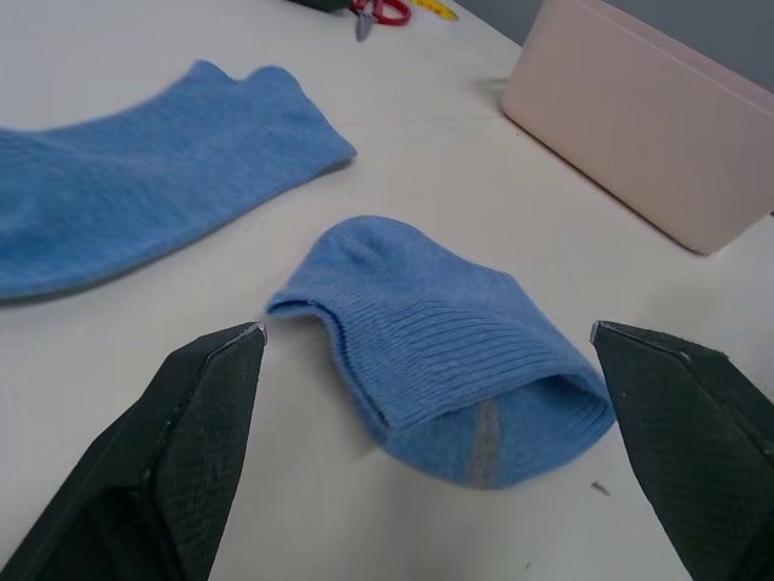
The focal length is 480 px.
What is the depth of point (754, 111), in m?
0.307
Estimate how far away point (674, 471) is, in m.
0.074
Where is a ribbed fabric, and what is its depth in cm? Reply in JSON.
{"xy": [439, 338], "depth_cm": 16.3}
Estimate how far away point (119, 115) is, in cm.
21.4
